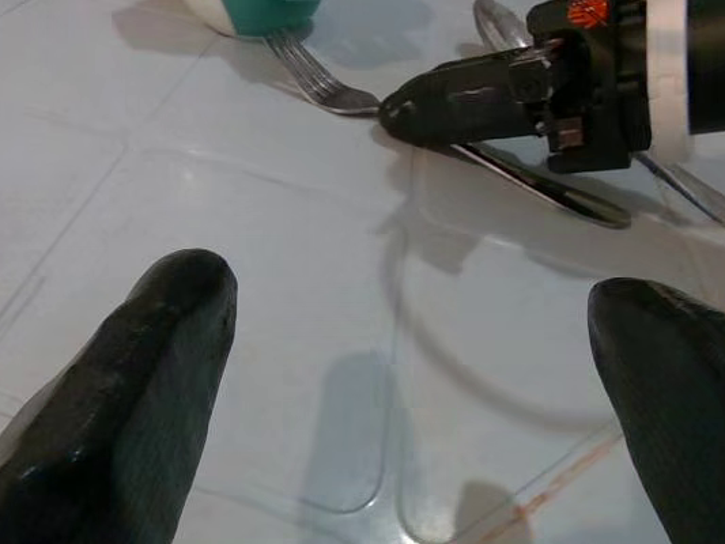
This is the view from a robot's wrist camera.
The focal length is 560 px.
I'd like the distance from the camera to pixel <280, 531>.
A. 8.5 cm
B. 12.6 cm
B
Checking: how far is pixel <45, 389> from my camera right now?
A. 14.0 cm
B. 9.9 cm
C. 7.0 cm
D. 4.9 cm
C
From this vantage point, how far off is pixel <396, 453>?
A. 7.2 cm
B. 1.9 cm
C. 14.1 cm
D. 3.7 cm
C
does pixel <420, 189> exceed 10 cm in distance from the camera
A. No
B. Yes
B
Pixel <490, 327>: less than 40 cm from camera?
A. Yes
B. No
A
